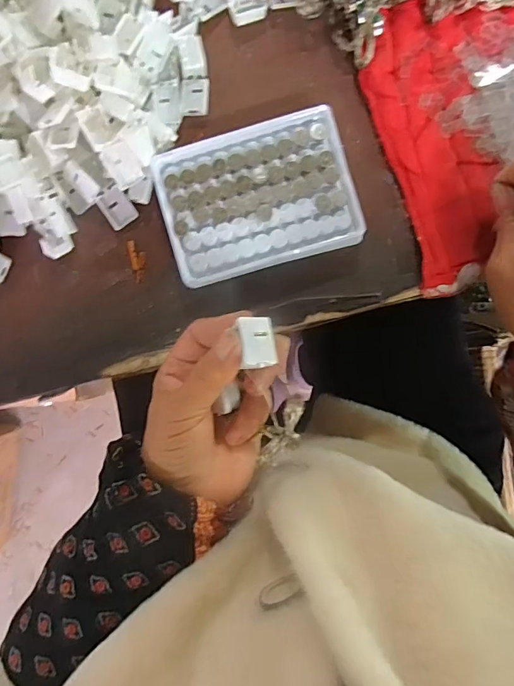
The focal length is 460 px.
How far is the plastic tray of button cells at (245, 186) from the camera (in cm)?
32.4
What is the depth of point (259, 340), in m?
0.240
